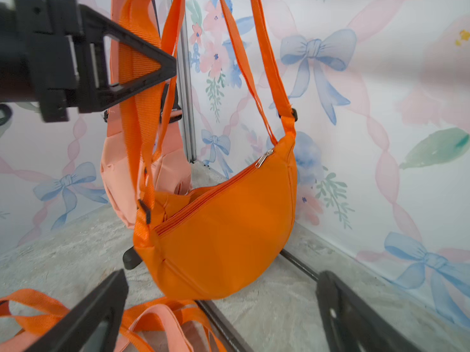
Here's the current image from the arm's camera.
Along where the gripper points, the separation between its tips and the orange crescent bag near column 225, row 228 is 7.3 in.
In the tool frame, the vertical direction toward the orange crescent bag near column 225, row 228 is down.
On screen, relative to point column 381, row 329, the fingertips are higher.
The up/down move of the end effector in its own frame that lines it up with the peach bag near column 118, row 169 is 5.3 in down.
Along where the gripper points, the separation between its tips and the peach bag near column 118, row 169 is 13.6 in.
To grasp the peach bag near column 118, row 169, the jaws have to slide left.
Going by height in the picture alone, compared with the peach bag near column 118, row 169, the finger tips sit lower.
